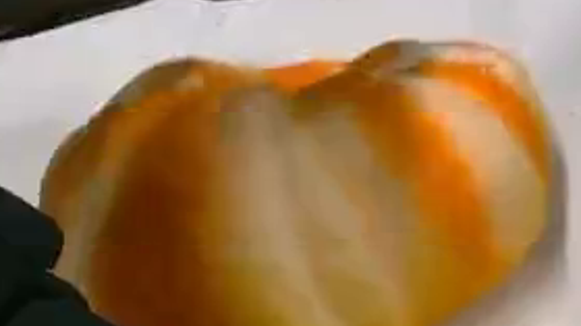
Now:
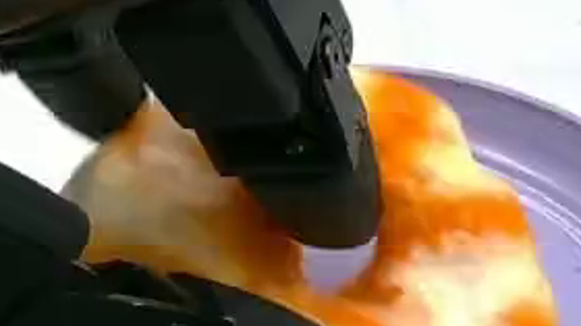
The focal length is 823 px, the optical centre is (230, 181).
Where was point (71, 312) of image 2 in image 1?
on the gripper
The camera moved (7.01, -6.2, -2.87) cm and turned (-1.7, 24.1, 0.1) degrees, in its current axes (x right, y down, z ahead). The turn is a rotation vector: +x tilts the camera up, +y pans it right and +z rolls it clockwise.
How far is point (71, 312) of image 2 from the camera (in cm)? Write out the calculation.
In image 1: it moves with the camera, so can't triangulate
Depth ≈ 9.9 cm
